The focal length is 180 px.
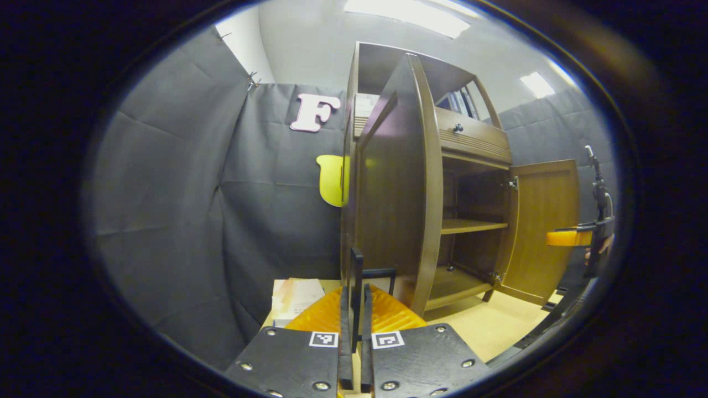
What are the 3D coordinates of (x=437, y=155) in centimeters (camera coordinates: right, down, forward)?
(4.3, -2.6, 7.9)

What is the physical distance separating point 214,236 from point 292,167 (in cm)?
24.0

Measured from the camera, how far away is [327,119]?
1.244 ft

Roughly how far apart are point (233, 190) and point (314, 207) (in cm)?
18.1

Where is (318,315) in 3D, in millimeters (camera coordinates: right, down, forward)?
(-20, 73, 80)

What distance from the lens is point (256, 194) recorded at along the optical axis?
323 mm

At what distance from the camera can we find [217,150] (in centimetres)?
27.3

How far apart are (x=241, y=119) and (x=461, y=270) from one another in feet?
1.918

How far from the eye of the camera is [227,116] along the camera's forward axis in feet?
0.890

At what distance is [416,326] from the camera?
6.2 cm

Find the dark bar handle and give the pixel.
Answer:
[379, 272]

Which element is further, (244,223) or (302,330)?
(244,223)

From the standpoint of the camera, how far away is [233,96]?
27.5 centimetres

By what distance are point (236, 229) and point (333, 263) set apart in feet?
0.732

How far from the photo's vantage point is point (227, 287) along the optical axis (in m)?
0.286

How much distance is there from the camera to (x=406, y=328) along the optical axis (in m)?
0.062

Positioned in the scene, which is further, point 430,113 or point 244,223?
point 244,223

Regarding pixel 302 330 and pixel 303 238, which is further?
pixel 303 238
